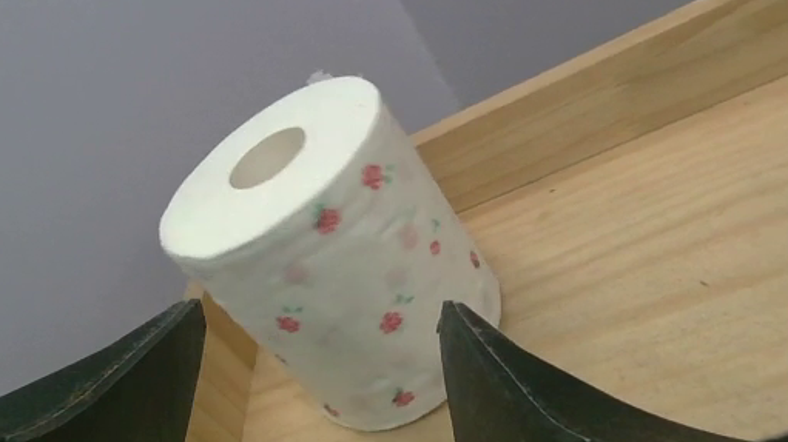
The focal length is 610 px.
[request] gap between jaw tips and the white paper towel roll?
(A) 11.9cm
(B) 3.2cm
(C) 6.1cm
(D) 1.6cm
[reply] C
